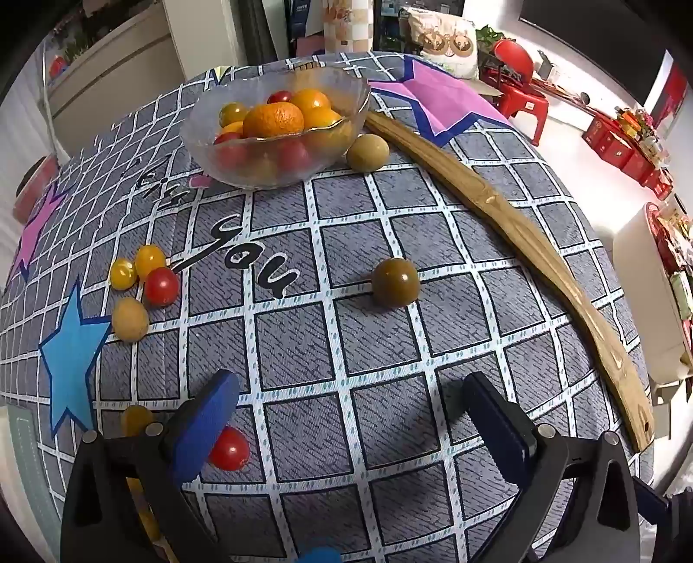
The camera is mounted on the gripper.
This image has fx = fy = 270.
(1) Tell me how far into the scene the spot at (493,291) sits, measured from the camera. Use inches. Digits only.
Solution: 5.1
(2) So how far away from us is the spot at (252,268) in this picture? Use inches. Digits only.
Solution: 5.3
(3) Which one is closer to the lens, the spot at (532,290) or the spot at (393,418), in this image?
Solution: spot at (393,418)
(4) Quick one: depth of the spot at (480,186)? Use inches. Digits only.
Solution: 5.9
(5) Checking: how far is the spot at (356,123) from my camera right now? Use inches. Digits only.
Solution: 5.2
